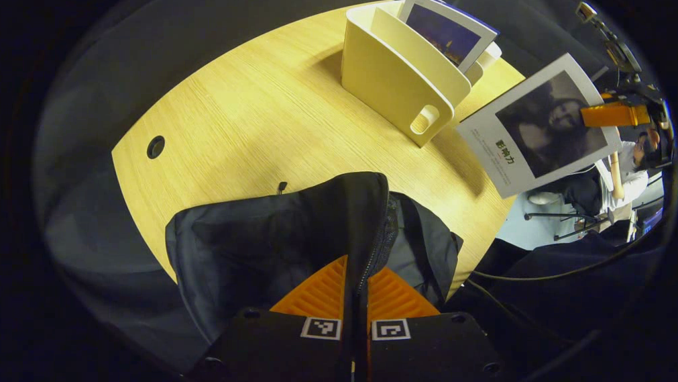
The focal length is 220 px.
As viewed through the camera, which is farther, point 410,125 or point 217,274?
point 410,125

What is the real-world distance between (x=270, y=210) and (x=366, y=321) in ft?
0.849

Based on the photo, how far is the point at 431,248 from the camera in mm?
316

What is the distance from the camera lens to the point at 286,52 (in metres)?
0.397

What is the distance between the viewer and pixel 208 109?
0.357m

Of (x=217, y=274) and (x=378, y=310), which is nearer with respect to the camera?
(x=378, y=310)

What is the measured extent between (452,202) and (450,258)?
119 millimetres

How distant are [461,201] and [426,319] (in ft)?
1.204

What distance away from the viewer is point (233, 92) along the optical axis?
1.204ft

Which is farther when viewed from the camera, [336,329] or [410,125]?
[410,125]

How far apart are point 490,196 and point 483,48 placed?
1.093 ft

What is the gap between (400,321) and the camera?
0.209 feet

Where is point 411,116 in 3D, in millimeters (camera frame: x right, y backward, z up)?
(119, -319, 139)

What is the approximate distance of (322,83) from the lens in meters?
0.385

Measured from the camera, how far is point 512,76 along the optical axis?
48.3cm

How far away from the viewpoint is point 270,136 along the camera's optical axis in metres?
0.354

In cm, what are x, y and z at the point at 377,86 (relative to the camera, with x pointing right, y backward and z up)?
(6.1, -31.2, 19.5)

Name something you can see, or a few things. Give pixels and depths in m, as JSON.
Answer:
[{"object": "bookshelf", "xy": [396, 76], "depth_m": 0.261}, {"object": "black schoolbag", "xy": [275, 241], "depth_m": 0.289}, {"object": "desk", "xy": [483, 216], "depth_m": 0.366}, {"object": "wooden table", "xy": [249, 113], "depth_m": 0.360}]
